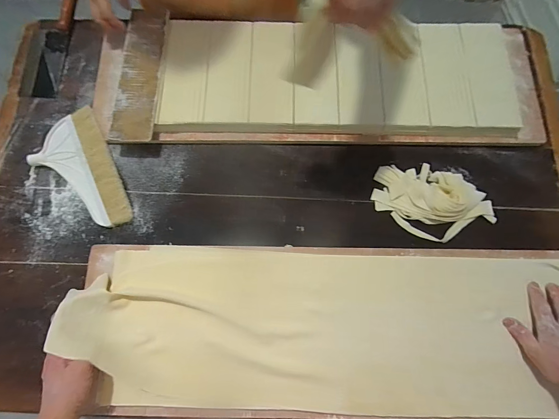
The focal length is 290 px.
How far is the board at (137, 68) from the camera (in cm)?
62.9
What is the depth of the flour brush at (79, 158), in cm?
61.2
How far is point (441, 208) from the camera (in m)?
0.58
